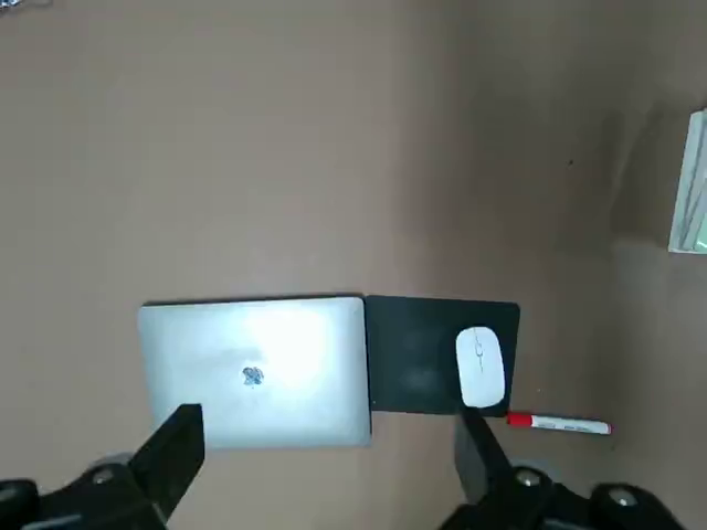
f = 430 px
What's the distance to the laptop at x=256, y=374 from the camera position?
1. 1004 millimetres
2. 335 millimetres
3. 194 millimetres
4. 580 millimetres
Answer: 4
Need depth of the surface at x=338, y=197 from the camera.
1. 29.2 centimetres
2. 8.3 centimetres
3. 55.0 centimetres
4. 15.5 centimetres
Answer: 3
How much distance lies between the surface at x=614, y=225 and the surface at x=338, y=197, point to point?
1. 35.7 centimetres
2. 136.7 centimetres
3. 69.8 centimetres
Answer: 1
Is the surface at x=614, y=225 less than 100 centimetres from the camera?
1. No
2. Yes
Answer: 2
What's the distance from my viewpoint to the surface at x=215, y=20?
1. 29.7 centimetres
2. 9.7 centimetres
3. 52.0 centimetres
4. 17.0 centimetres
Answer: 3
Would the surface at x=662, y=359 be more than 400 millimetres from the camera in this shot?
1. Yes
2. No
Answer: 1
